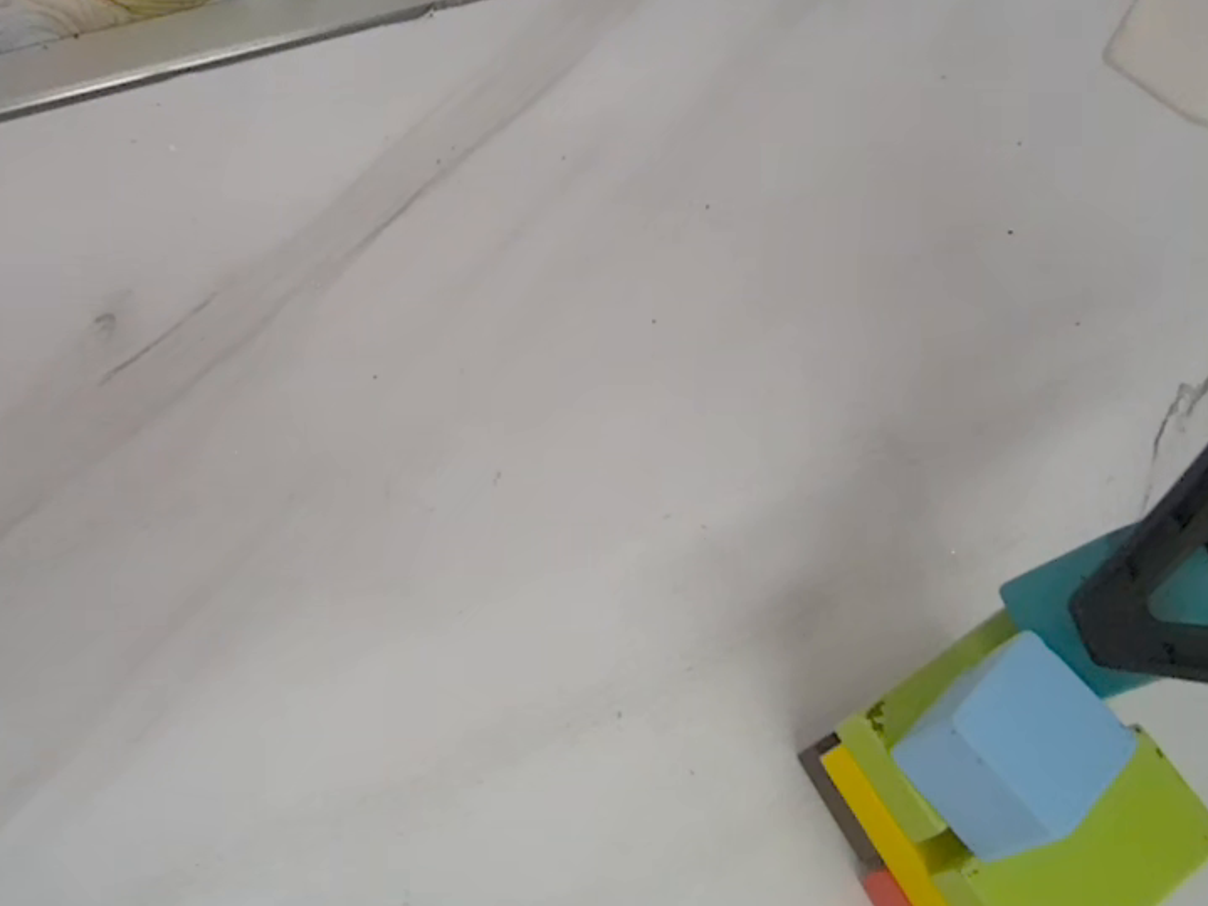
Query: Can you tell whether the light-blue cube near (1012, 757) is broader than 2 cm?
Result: yes
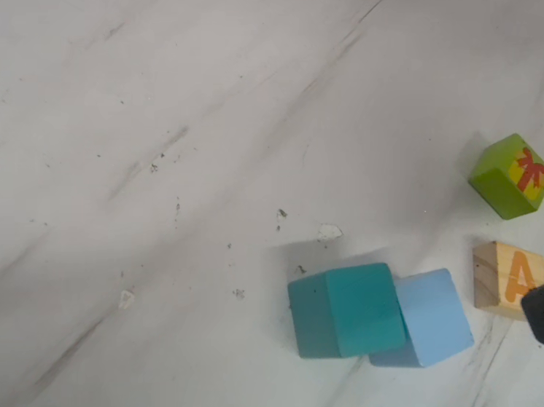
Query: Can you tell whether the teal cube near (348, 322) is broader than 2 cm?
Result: yes
